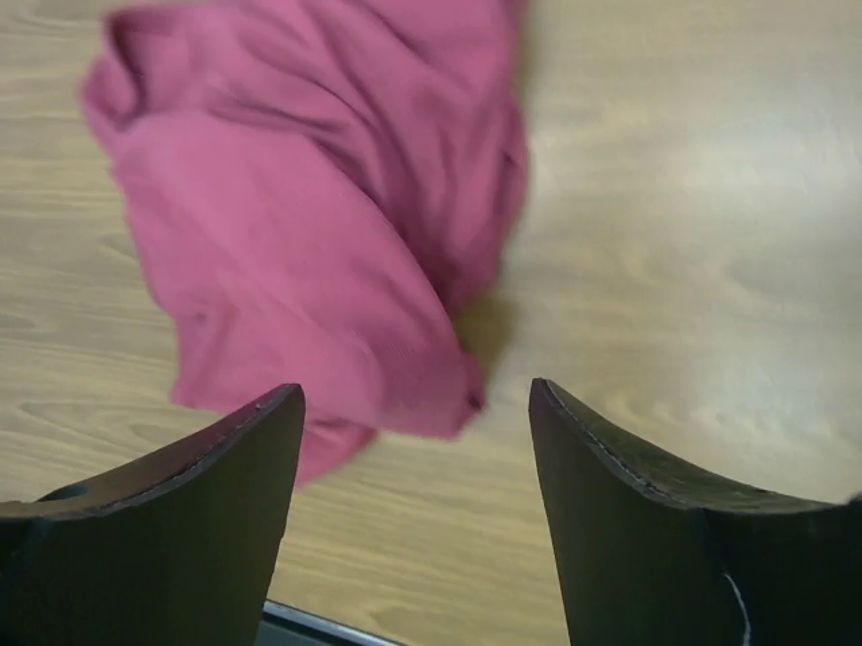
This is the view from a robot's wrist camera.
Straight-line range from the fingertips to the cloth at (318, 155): 14.0 cm.
